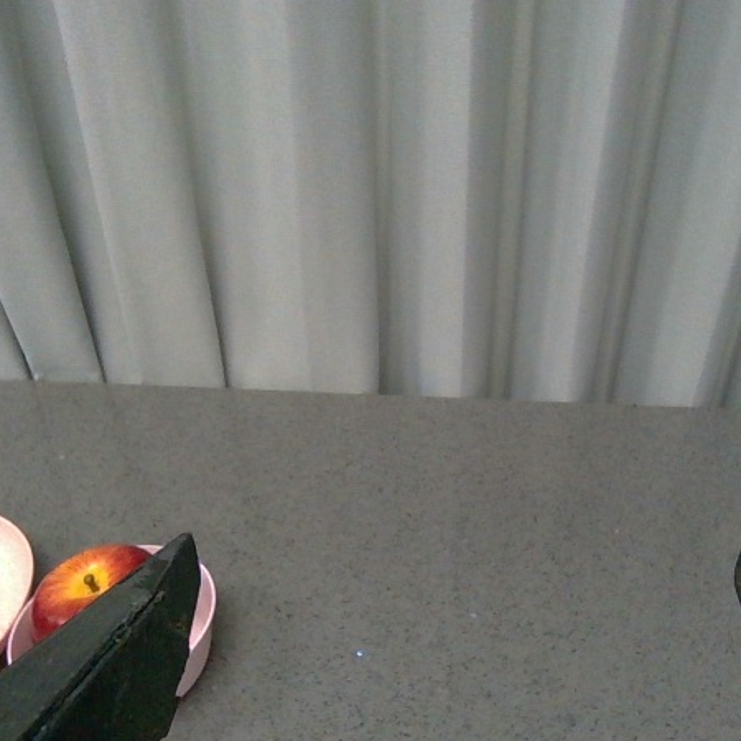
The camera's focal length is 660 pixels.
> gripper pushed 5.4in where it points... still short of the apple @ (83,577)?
yes
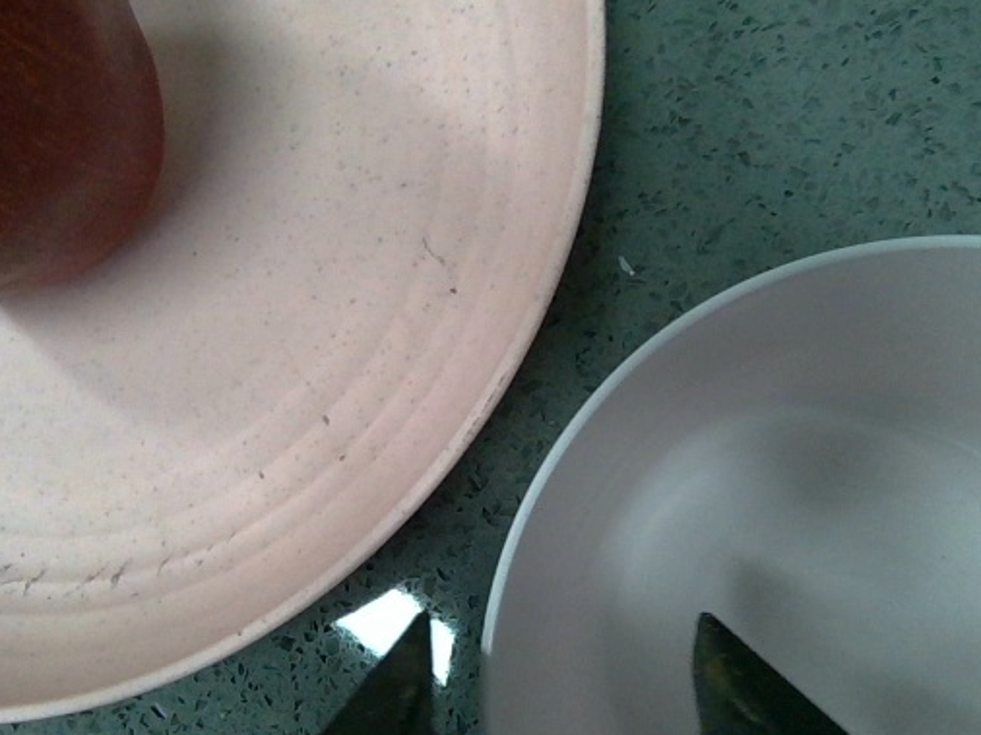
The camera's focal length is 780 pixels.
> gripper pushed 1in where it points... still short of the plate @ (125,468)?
yes
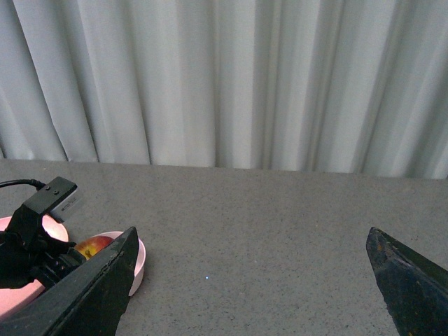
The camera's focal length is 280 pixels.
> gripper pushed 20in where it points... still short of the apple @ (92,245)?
no
